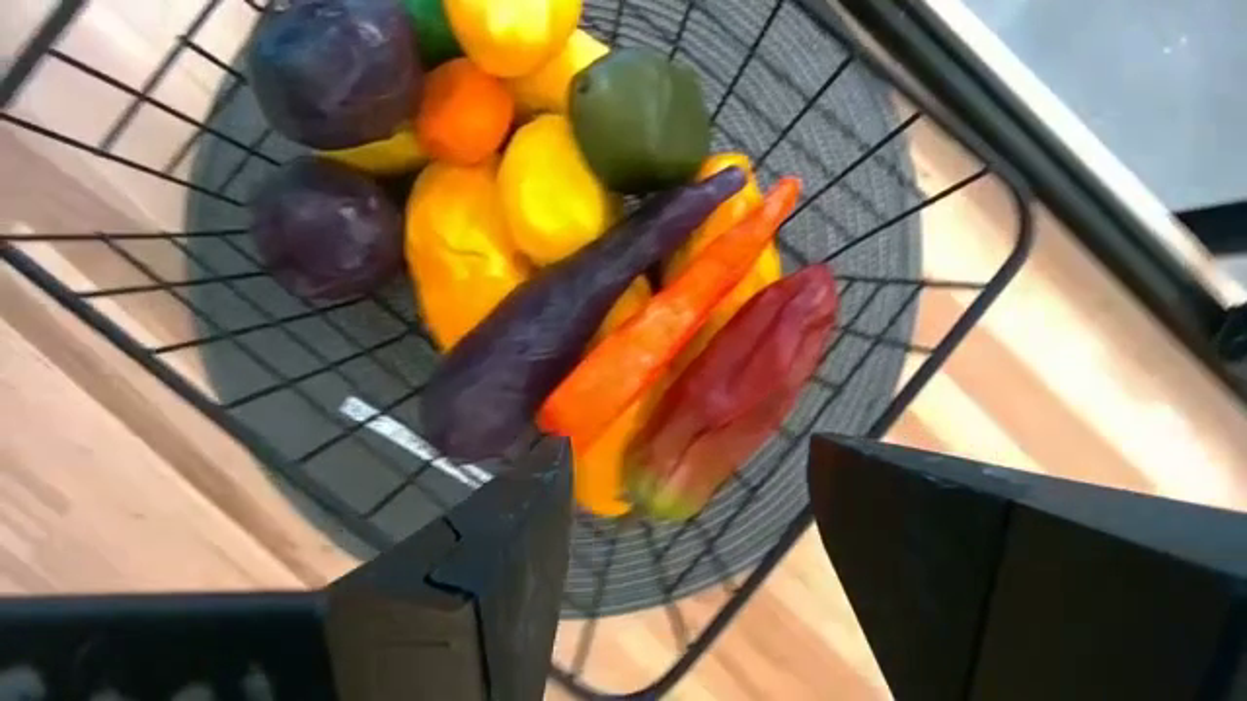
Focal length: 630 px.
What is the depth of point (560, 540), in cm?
9.0
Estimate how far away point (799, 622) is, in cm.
33.9
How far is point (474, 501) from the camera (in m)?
0.079
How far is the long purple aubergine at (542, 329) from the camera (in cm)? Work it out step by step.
True size ≈ 13.4 cm
Opposite edges: (438, 449), (662, 192)
Apparent size = √((662 − 438)² + (449 − 192)²) = 341 px
Distance = focal length × true size / apparent size = 630 × 13.4 / 341 = 24.8 cm
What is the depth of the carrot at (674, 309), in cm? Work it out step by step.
True size ≈ 2.2 cm
Opposite edges: (658, 292), (696, 332)
Apparent size = √((696 − 658)² + (332 − 292)²) = 55 px
Distance = focal length × true size / apparent size = 630 × 2.2 / 55 = 25.2 cm
